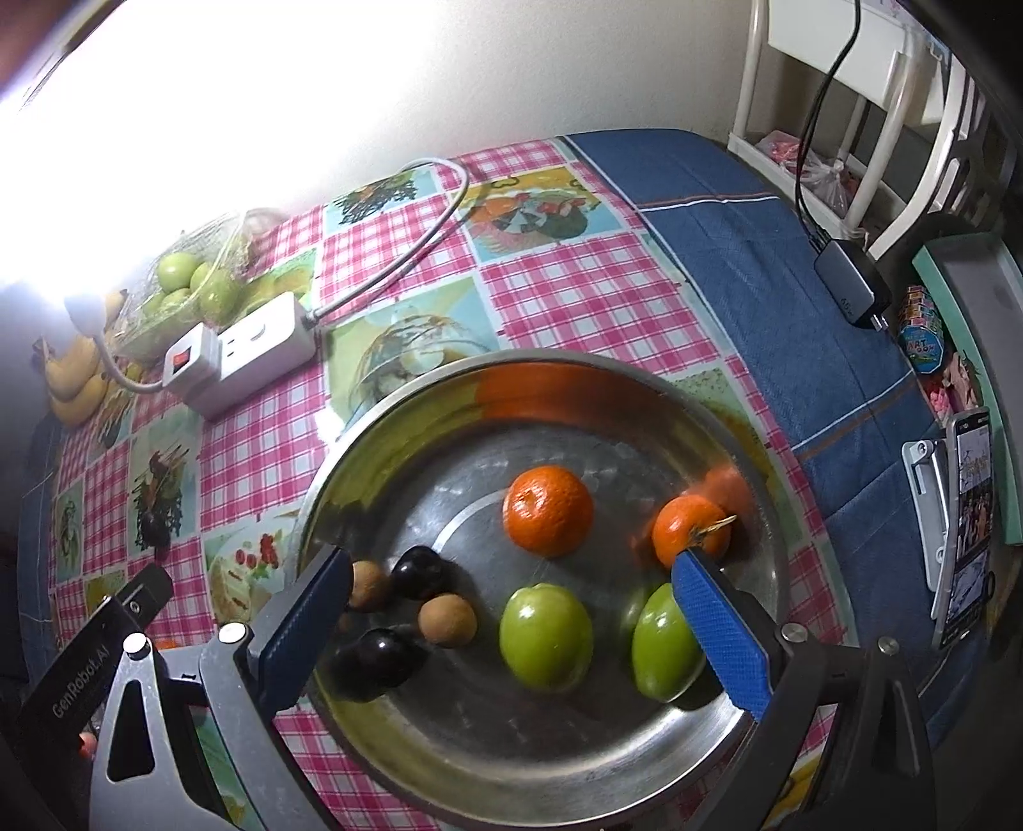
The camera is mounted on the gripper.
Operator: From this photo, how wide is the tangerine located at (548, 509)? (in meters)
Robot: 0.038 meters.
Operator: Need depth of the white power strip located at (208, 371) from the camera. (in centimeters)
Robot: 20.8 centimeters.
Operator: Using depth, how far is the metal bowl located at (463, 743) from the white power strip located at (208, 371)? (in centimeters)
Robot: 27.5 centimeters.
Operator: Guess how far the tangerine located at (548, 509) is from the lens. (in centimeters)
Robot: 15.7 centimeters.
